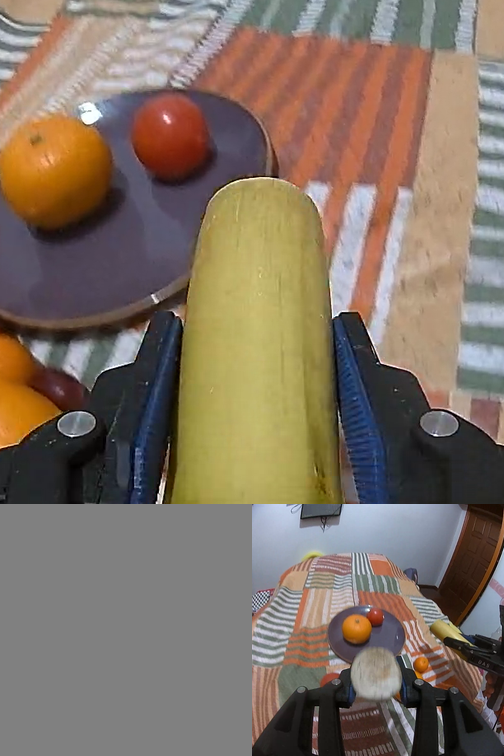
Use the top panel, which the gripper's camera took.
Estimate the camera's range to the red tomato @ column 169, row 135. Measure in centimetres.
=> 28.3 cm
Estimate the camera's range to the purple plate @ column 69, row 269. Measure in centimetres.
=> 26.3 cm
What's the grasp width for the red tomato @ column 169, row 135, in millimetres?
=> 45 mm
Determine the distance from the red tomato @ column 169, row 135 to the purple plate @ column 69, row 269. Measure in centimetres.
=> 9.3 cm
